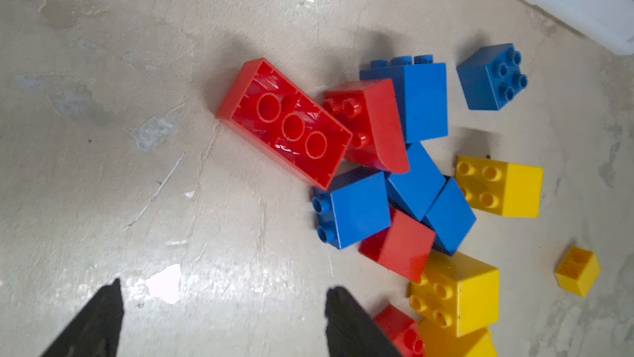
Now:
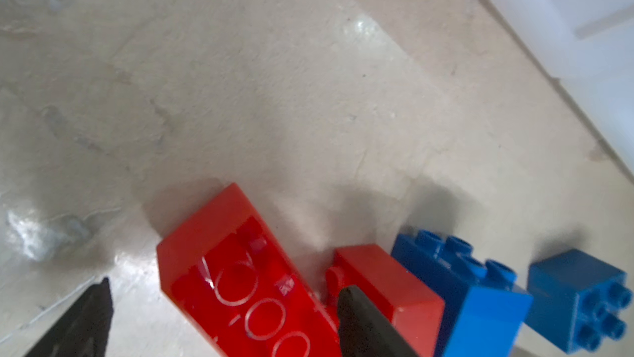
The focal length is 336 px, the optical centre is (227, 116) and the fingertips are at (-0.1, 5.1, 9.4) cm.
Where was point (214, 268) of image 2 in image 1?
[252, 102]
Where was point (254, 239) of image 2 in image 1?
[269, 76]
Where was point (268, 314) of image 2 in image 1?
[294, 124]
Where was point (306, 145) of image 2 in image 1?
[280, 30]
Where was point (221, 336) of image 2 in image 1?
[272, 144]
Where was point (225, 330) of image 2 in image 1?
[272, 140]
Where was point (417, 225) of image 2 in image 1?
[369, 60]
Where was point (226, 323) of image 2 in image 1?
[271, 135]
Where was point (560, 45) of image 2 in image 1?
out of view
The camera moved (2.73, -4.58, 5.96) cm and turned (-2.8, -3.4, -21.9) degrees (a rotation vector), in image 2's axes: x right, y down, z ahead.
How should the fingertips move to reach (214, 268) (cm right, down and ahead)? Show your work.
Same point in image 1: (252, 102)
Lens distortion: small
Without the rotation = (252, 102) rotated by (2.8, 3.4, 21.9) degrees = (278, 100)
Parallax in y = 100 - 268 = -168 px
Pixels from centre = 100 - 116 = -16 px
Depth = (focal length * move down - pixels from centre * move ahead) / parallax = (336 * (-4.58) - (-16) * 5.96) / (-168) = (-1538.88 - (-95.36)) / (-168) = -1443.52 / (-168) = 8.6 cm
Right of the camera: about -0.3 cm
Down from the camera: about 3.6 cm
Offset = (right, down, depth) - fingertips = (-0.3, 3.6, 8.6) - (-0.1, 5.1, 9.4) = (-0.2, -1.5, -0.8) cm
Between the fingers? maybe
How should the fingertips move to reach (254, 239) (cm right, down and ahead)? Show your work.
Same point in image 1: (269, 76)
Lens distortion: small
Without the rotation = (269, 76) rotated by (2.8, 3.4, 21.9) degrees = (305, 82)
Parallax in y = 82 - 239 = -157 px
Pixels from centre = 82 - 116 = -34 px
Depth = (focal length * move down - pixels from centre * move ahead) / parallax = (336 * (-4.58) - (-34) * 5.96) / (-157) = (-1538.88 - (-202.64)) / (-157) = -1336.24 / (-157) = 8.5 cm
Right of the camera: about 0.7 cm
Down from the camera: about 2.9 cm
Offset = (right, down, depth) - fingertips = (0.7, 2.9, 8.5) - (-0.1, 5.1, 9.4) = (0.8, -2.2, -0.9) cm
Between the fingers? no
